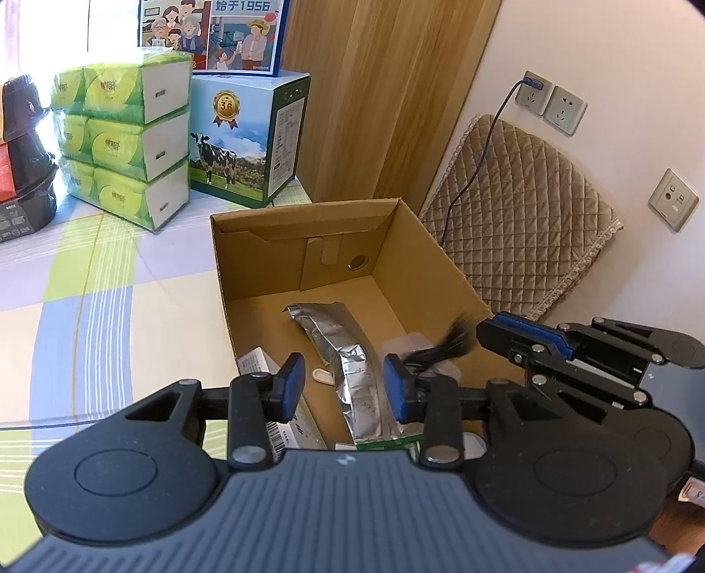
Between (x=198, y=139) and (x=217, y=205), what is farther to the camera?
(x=217, y=205)

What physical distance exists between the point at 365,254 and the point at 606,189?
1.704 feet

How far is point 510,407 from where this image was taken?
3.01 inches

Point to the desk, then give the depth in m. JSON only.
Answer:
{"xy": [110, 308], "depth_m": 0.330}

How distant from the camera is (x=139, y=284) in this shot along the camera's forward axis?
0.365m

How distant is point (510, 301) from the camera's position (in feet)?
2.173

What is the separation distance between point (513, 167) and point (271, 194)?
1.662ft

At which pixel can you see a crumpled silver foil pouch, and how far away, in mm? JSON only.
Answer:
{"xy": [347, 347], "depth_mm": 290}

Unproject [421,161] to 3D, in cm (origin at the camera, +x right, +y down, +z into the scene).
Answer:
(20.6, -32.4, 84.2)

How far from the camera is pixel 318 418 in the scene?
310 mm

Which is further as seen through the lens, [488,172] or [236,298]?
[488,172]

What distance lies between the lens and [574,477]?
0.144ft

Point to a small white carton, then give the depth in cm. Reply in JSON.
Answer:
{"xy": [255, 359], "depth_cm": 26.6}

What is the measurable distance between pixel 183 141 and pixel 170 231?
0.135 metres

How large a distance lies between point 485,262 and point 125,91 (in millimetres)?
757

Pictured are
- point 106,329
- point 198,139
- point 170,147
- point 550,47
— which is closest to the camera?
point 106,329

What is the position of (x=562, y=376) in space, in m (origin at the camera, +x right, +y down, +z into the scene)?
(0.101, 0.045, 0.125)

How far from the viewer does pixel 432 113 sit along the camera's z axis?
2.389ft

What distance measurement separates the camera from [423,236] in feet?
1.125

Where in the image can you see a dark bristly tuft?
(449, 346)

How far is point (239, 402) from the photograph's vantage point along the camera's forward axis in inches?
3.17
